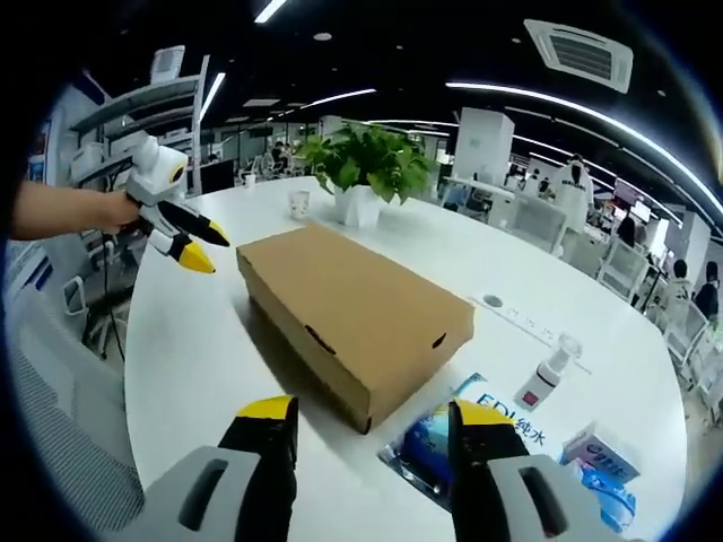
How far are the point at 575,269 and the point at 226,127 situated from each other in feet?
24.997

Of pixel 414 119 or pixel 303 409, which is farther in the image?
pixel 414 119

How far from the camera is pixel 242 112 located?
4.323 metres

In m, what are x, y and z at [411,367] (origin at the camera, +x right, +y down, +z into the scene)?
(0.029, 0.058, 0.173)

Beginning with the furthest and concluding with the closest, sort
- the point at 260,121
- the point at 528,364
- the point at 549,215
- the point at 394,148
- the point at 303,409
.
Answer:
the point at 260,121 > the point at 549,215 > the point at 394,148 > the point at 528,364 > the point at 303,409

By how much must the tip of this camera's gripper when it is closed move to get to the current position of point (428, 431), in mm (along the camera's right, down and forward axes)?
(32, 55, 33)

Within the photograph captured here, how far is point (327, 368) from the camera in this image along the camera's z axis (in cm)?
18.3

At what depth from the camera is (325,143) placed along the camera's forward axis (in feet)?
1.858

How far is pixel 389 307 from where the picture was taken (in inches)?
8.70

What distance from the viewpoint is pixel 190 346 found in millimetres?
252

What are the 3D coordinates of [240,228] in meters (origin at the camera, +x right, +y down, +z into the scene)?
(-0.400, -0.187, 0.624)

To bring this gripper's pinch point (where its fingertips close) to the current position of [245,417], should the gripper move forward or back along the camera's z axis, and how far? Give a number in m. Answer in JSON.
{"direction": "back", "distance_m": 0.049}

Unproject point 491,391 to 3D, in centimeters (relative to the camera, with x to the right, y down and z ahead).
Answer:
(10.7, 9.0, 18.2)

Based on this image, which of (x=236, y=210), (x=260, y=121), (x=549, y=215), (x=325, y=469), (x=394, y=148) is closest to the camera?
(x=325, y=469)

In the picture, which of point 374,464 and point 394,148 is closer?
point 374,464

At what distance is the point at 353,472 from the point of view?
166 millimetres

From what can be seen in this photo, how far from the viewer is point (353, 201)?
63.3cm

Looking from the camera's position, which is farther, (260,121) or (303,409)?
(260,121)

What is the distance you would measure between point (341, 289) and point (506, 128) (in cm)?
584.0

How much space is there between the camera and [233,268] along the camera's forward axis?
43.2cm

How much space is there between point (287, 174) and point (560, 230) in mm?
5585

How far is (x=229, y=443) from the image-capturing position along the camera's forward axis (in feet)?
0.198

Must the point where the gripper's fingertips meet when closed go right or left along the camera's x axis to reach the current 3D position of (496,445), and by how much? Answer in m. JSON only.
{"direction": "right", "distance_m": 0.032}

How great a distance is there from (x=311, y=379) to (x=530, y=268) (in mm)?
659

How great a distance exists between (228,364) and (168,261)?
1.372ft

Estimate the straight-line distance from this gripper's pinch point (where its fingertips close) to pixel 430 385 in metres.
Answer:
0.150

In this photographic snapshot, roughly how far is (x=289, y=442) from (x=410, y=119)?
668.2cm
